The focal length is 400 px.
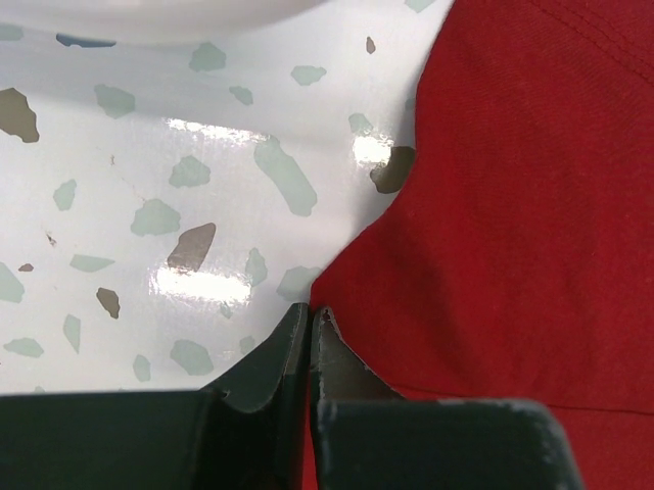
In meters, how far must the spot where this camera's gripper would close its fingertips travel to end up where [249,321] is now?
0.024

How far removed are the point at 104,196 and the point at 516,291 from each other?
0.508 feet

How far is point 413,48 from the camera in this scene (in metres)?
0.133

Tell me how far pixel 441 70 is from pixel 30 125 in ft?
0.460

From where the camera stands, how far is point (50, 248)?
142 mm

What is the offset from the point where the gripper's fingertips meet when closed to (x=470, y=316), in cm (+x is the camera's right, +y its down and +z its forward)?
(6.0, 0.2, 0.2)

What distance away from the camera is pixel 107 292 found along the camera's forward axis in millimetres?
147

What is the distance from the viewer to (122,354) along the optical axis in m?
0.153

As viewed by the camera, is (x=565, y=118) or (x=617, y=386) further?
(x=617, y=386)

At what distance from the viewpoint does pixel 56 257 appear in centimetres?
14.3

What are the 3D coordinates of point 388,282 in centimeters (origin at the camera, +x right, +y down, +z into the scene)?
(2.0, 1.3, 14.8)

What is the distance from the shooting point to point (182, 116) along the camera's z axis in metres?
0.134

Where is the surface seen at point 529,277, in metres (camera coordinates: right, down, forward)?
(0.074, 0.011, 0.150)

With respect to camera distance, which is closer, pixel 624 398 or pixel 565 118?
pixel 565 118

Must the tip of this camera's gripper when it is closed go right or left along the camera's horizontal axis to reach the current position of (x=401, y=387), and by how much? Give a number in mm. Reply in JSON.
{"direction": "right", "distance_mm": 35}

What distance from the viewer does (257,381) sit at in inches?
3.15

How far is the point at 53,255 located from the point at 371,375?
0.127 metres

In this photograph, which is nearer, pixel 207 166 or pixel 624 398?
pixel 207 166

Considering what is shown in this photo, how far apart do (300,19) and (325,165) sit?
4.8 cm

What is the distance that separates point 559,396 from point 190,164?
17.1cm

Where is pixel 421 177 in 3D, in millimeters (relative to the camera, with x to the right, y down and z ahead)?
(31, -25, 140)

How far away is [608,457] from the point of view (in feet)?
0.561

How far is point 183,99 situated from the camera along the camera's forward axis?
13.3 cm

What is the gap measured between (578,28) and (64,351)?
218 millimetres

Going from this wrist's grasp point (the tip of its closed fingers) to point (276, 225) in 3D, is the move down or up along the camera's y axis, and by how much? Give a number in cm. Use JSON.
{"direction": "up", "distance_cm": 3.3}
